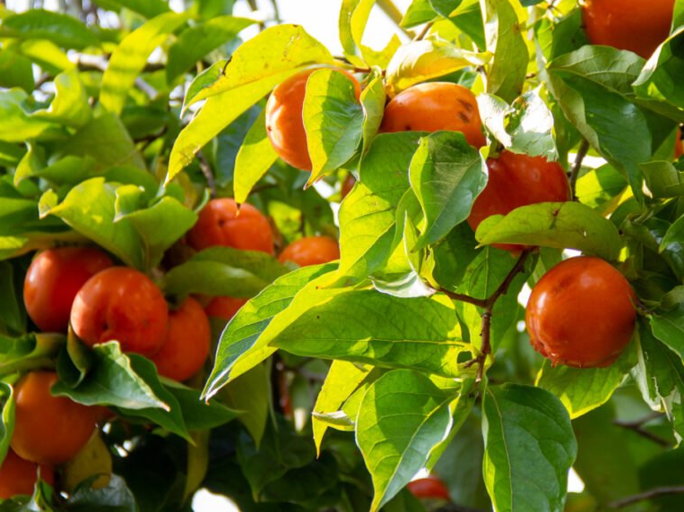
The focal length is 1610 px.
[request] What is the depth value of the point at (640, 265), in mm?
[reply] 992 mm
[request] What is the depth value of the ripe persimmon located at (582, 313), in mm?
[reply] 938 mm
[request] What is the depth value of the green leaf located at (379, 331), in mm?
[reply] 968 mm
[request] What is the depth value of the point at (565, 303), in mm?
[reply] 949 mm
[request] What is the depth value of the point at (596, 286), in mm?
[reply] 944 mm
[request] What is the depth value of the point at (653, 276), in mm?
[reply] 991 mm
